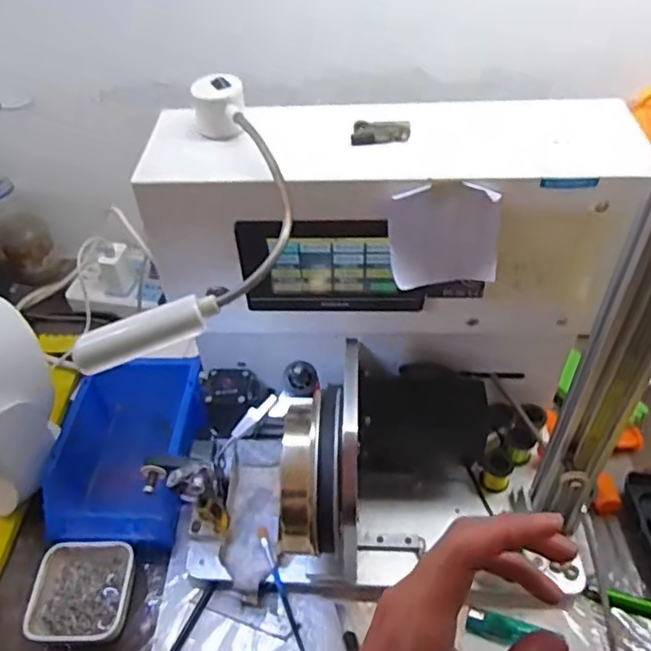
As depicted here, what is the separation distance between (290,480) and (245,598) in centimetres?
19.3

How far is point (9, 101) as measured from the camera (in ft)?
2.457

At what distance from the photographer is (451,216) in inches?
16.17

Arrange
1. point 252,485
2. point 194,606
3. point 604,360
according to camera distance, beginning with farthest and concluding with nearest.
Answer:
1. point 252,485
2. point 194,606
3. point 604,360

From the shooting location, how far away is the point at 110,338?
336 millimetres

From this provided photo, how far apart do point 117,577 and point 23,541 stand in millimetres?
128

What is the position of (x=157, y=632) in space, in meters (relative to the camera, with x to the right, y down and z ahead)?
(-0.148, 0.269, 0.541)

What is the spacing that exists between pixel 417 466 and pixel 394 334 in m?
0.138

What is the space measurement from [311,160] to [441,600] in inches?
10.72

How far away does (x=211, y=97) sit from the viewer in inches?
16.46

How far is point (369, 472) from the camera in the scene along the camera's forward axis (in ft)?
1.959

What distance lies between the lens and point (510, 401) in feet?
1.962

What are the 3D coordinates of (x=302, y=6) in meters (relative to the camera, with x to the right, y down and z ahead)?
(-0.026, -0.350, 0.651)

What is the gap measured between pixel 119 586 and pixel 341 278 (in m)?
0.349

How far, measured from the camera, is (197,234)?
43.3 centimetres

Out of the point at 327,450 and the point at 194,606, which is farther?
the point at 194,606

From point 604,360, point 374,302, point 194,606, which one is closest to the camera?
point 604,360

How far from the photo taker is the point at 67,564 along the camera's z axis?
1.860 ft

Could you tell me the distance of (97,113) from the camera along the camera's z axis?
800 millimetres

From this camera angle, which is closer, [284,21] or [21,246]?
[284,21]

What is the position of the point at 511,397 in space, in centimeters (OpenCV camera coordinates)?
(18.4, 7.1, 60.8)

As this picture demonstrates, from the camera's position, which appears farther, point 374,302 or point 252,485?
point 252,485

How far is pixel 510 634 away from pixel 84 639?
0.356m
